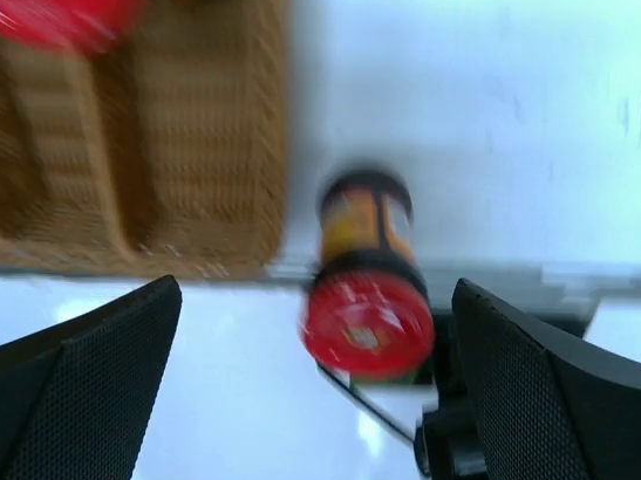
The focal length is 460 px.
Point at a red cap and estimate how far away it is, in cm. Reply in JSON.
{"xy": [369, 323], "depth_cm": 20.9}
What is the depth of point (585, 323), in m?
0.389
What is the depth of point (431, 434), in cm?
29.8
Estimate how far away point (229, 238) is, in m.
0.309
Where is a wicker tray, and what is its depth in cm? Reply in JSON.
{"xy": [131, 160], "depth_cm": 29.4}
